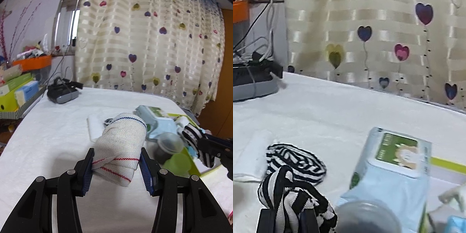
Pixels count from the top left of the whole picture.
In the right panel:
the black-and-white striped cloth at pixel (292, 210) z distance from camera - 11.1 centimetres
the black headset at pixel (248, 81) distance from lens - 52.7 centimetres
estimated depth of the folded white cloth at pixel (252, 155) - 34.0 centimetres
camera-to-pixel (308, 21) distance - 70.1 centimetres
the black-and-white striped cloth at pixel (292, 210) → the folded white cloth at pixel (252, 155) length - 25.4 centimetres
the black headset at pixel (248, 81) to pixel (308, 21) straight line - 28.0 centimetres
